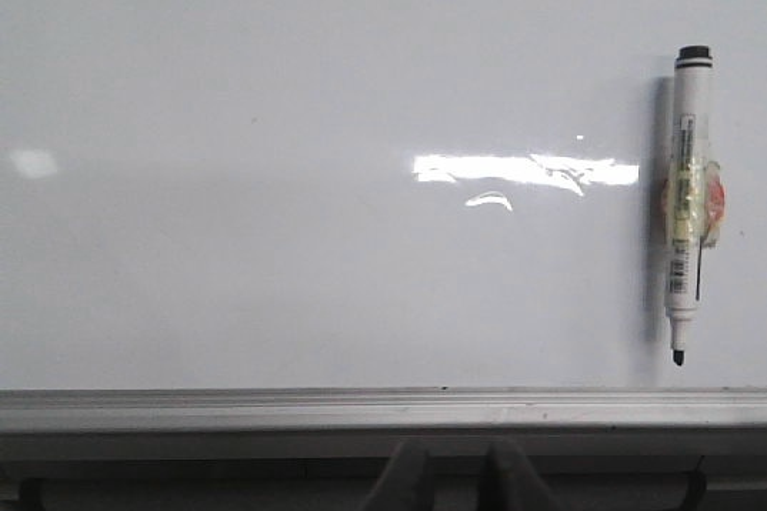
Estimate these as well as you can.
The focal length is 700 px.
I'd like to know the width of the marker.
1.6 cm
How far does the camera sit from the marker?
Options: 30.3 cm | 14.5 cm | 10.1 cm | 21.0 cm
30.3 cm
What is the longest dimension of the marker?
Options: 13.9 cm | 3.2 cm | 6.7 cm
13.9 cm
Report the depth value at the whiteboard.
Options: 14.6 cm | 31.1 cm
31.1 cm
